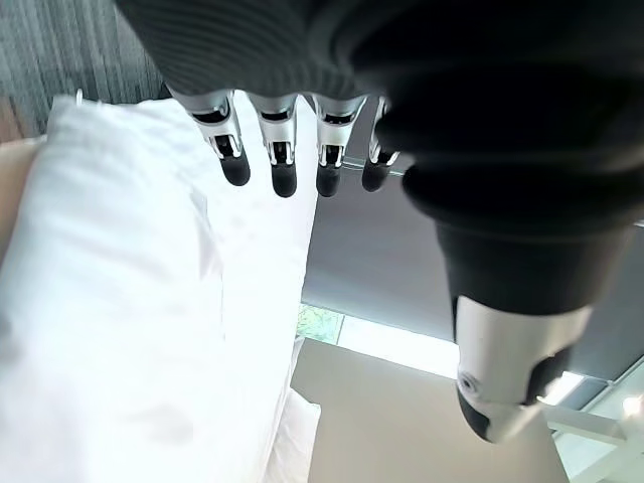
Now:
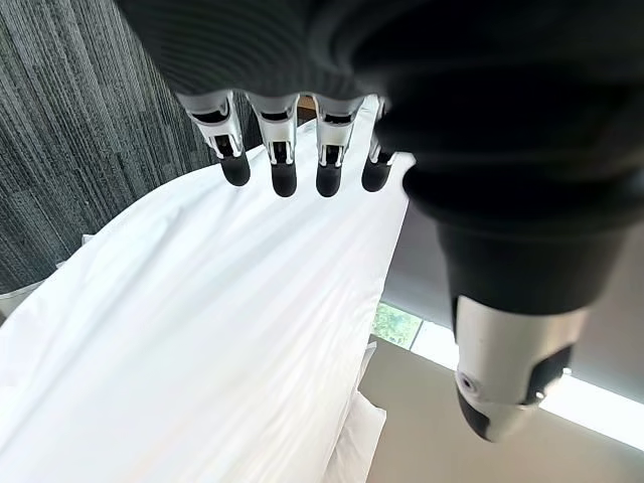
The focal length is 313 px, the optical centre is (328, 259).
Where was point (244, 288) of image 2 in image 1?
[204, 204]
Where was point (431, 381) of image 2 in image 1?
[358, 370]
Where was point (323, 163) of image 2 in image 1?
on the gripper
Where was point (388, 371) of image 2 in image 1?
[318, 367]
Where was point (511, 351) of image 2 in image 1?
on the gripper
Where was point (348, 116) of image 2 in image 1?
on the gripper
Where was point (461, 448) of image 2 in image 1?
[392, 425]
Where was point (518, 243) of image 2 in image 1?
on the gripper
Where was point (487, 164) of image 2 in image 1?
on the gripper
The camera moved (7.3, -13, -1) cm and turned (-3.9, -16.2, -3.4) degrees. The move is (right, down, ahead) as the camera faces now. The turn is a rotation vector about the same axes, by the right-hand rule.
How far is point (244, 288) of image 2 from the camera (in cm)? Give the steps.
Same point in image 1: (204, 204)
Lens distortion: small
Corrected for the turn = (204, 204) rotated by (3.9, 16.2, 3.4) degrees = (301, 182)
Shift in y = 182 − 288 = -106 px
Pixels from centre = 182 − 259 = -77 px
Depth = (focal length × move down − pixels from centre × move ahead) / shift = (313 × (-13) − (-77) × (-1)) / (-106) = (-4069 − 77) / (-106) = -4146 / (-106) = 39.1 cm
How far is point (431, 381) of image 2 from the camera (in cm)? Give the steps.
Same point in image 1: (358, 370)
Lens distortion: small
Corrected for the turn = (358, 370) rotated by (3.9, 16.2, 3.4) degrees = (444, 357)
Shift in y = 357 − 381 = -24 px
Pixels from centre = 357 − 259 = 98 px
Depth = (focal length × move down − pixels from centre × move ahead) / shift = (313 × (-13) − 98 × (-1)) / (-24) = (-4069 − (-98)) / (-24) = -3971 / (-24) = 165.5 cm
